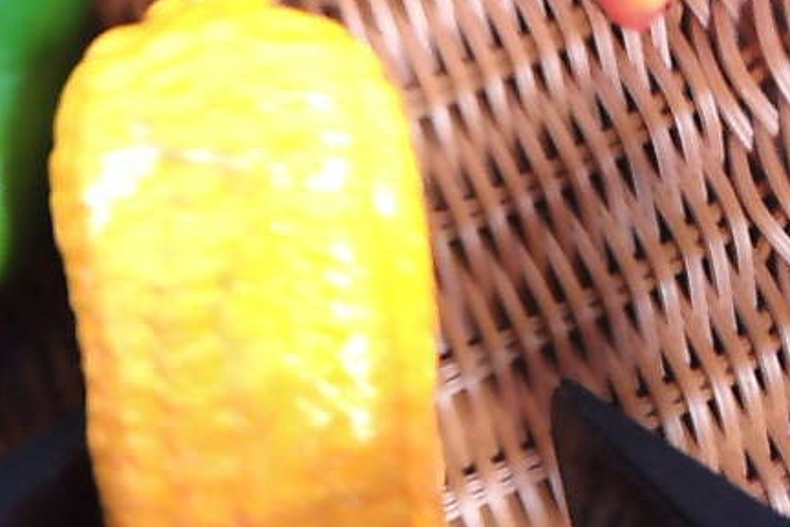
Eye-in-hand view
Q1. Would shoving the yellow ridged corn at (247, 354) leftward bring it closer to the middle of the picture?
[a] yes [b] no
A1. b

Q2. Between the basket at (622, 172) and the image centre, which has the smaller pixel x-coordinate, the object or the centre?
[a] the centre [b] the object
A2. a

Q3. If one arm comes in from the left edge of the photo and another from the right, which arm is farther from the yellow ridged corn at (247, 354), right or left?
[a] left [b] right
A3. b

